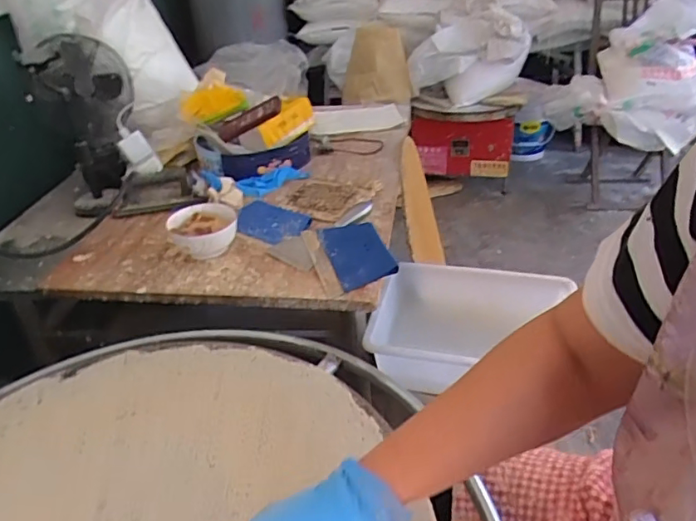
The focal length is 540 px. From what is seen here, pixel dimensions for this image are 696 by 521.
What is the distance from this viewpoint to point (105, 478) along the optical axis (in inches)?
21.56

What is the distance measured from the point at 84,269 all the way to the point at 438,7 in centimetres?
157.5

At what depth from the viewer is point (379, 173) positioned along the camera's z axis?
120.7 cm

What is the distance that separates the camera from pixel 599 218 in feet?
6.248

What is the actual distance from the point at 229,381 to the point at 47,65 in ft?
2.797

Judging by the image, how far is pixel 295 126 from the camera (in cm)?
125.0

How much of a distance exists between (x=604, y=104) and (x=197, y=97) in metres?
1.324

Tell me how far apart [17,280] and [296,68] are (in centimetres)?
147.7

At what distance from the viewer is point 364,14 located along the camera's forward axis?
6.851 ft

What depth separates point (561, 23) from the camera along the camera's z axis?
6.603 feet

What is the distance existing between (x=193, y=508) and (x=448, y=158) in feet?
6.033

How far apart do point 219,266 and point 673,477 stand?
759mm

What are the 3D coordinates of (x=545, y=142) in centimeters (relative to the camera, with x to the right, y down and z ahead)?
(87.0, -52.2, 239.1)

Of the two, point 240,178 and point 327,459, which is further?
point 240,178

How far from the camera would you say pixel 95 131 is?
1.254m

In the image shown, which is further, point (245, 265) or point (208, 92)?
point (208, 92)

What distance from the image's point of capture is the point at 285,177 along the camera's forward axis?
1.181 metres

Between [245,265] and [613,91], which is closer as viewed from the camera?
[245,265]

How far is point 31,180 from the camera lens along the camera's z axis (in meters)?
1.313

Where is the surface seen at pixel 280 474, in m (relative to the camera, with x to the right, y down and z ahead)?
(-0.068, 0.214, 0.543)

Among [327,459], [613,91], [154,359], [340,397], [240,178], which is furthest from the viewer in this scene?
[613,91]

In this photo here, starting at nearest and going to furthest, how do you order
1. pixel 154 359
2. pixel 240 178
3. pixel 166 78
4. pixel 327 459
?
1. pixel 327 459
2. pixel 154 359
3. pixel 240 178
4. pixel 166 78

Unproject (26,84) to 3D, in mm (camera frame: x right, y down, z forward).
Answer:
(-661, -362, 1113)
